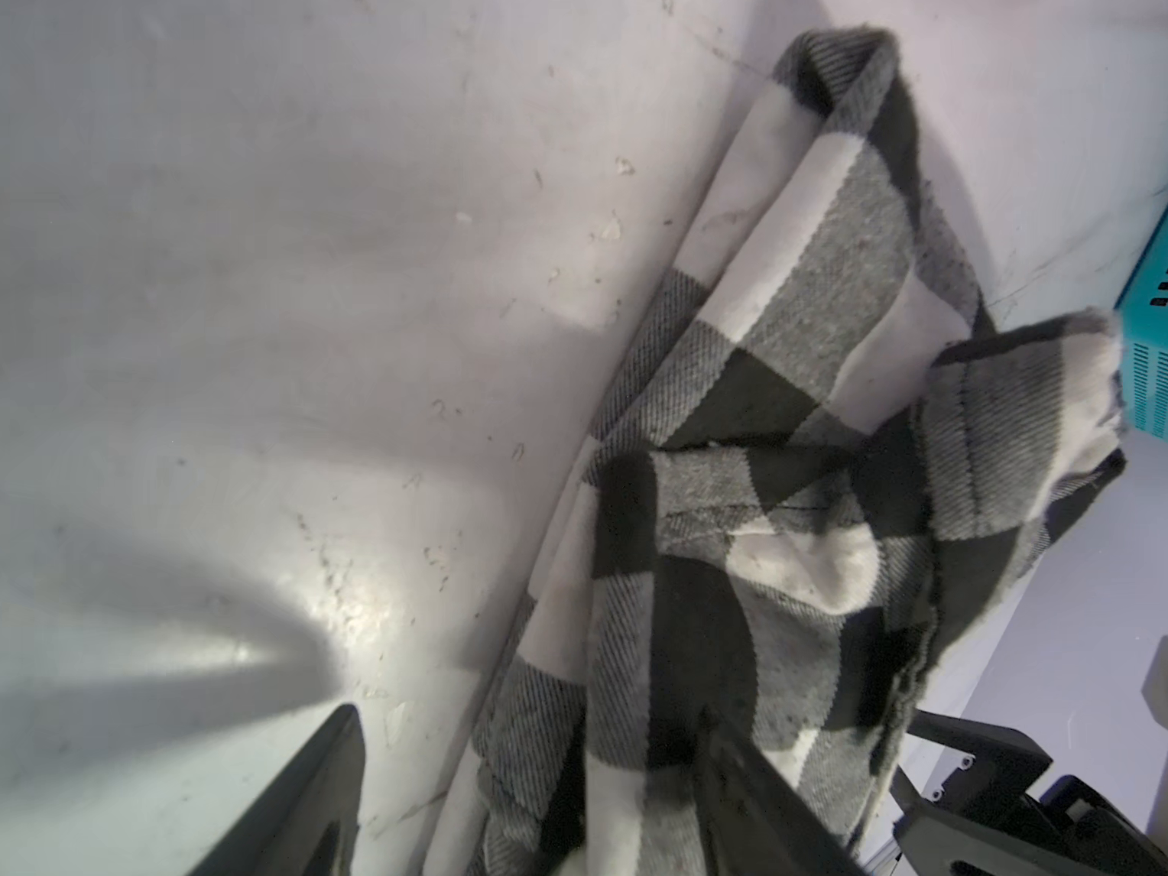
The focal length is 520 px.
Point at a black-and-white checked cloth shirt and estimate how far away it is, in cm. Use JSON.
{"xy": [841, 457], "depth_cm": 12.7}
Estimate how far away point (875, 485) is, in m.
0.117
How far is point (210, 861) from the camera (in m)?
0.061
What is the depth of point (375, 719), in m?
0.109
